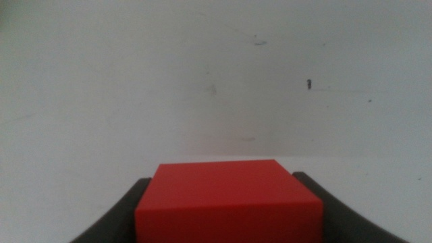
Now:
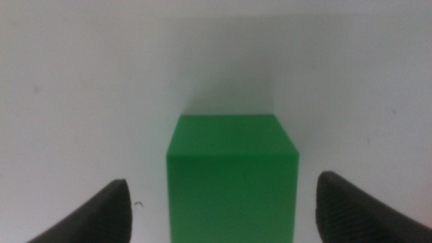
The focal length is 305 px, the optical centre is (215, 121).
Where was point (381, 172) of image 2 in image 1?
[91, 12]
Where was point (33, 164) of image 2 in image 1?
out of view
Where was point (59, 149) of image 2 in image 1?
out of view
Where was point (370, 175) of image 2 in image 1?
[79, 16]
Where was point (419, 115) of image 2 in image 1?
out of view
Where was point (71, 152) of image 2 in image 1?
out of view
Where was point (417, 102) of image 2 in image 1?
out of view
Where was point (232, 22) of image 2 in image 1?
out of view
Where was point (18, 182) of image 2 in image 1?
out of view
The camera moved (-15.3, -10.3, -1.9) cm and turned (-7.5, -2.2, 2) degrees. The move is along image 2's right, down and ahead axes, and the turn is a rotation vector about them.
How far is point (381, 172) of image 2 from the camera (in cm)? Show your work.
Same point in image 1: (91, 12)
Lens distortion: small
Without the rotation = (91, 12) rotated by (7.5, 2.2, -2) degrees = (93, -29)
Disparity in x = 93 - 381 = -288 px
Pixels from centre = 93 - 215 = -122 px
Depth = (focal length * move right - pixels from centre * move ahead) / disparity = (305 * (-15.3) - (-122) * (-1.9)) / (-288) = (-4666.5 - 231.8) / (-288) = -4898.3 / (-288) = 17.0 cm
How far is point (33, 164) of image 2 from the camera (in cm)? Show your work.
Same point in image 1: out of view, so can't triangulate
Estimated depth ~ 16.7 cm
